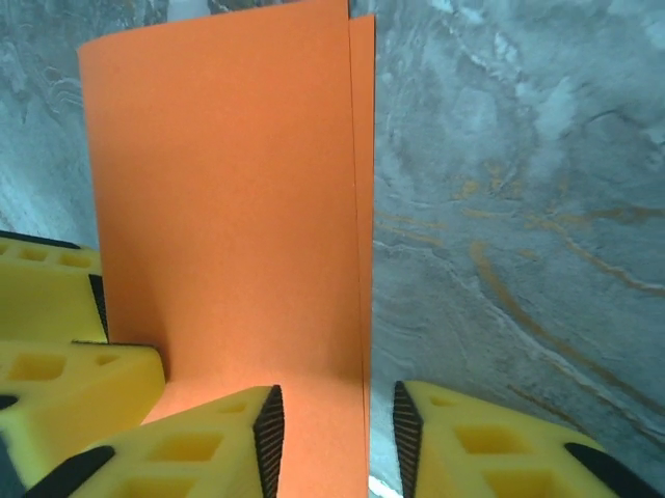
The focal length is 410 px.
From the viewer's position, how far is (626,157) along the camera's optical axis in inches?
2.52

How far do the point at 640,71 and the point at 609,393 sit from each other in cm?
5.4

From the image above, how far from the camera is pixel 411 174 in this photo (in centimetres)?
8.6

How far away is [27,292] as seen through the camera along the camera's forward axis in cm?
13.0

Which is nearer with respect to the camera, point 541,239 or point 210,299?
point 541,239

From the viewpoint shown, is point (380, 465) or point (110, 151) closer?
point (380, 465)

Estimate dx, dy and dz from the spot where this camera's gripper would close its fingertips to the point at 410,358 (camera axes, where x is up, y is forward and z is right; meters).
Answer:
(0.010, -0.001, 0.017)

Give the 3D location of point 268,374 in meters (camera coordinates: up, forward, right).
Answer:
(-0.034, 0.112, -0.018)

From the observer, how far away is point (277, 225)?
104 millimetres

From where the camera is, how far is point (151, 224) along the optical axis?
12.1cm

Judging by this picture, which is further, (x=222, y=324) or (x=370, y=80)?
(x=222, y=324)

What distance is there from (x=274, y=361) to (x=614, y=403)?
77 millimetres

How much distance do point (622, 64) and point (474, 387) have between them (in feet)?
0.210

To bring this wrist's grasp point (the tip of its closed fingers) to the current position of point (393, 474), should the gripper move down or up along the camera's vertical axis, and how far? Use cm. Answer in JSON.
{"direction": "down", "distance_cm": 2.1}

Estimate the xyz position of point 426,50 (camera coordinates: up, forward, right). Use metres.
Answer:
(0.039, 0.080, 0.018)

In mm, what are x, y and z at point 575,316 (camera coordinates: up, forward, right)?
(-12, 72, 43)

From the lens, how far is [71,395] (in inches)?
3.46

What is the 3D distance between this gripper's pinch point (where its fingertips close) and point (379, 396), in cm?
1.2

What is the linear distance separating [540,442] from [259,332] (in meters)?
0.072

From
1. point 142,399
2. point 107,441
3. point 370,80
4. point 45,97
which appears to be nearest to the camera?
point 107,441

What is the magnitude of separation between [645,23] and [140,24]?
137 millimetres

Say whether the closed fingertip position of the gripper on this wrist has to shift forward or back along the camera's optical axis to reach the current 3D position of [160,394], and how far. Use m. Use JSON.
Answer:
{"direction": "forward", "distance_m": 0.023}

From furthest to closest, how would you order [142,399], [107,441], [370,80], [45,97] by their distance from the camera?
[45,97] > [142,399] > [370,80] > [107,441]

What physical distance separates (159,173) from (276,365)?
0.064 metres

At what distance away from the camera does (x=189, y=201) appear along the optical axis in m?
0.114

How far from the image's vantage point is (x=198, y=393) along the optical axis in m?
0.122

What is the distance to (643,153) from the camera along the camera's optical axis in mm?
63
